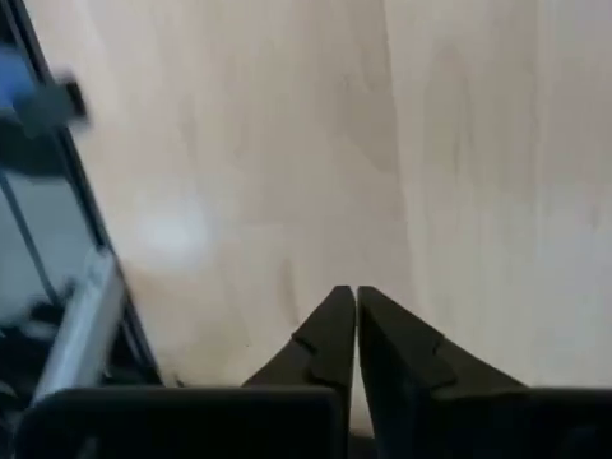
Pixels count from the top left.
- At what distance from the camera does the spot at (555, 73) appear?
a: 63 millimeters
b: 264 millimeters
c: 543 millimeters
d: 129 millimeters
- d
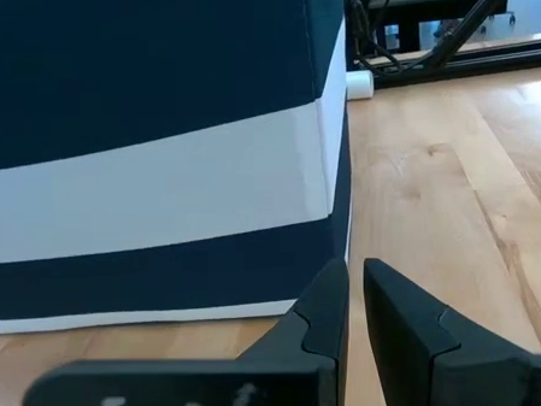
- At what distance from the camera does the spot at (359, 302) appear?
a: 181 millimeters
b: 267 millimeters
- b
